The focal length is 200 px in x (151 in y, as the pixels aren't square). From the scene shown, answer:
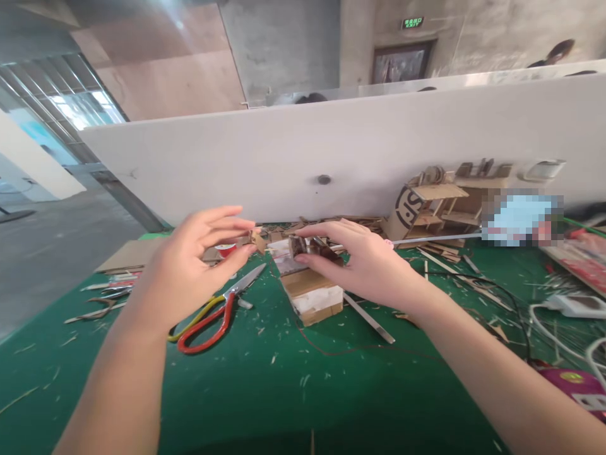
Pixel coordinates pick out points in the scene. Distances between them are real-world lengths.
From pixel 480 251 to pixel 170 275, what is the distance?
609 millimetres

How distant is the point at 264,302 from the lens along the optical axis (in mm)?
400

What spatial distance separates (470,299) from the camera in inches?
14.39

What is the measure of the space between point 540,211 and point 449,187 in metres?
0.346

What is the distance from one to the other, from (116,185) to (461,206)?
907 millimetres

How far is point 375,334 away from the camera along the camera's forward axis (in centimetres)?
32.0

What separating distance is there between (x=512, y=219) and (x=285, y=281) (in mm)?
614

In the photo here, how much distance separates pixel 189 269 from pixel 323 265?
0.112 m

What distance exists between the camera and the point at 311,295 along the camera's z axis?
27.1 cm

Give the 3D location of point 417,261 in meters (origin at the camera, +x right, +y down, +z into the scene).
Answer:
(0.264, 0.105, 0.458)

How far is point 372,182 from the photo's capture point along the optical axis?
0.501 meters

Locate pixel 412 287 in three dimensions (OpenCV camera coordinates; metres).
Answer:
(0.092, 0.066, 0.166)

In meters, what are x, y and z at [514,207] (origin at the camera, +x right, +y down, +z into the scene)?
(0.529, -0.067, 0.491)

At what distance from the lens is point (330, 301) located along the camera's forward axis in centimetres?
30.6

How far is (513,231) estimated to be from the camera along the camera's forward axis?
1.610 ft

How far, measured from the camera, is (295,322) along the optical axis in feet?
1.158

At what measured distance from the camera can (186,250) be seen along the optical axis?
0.496 feet

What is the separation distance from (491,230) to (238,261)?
60.2 cm
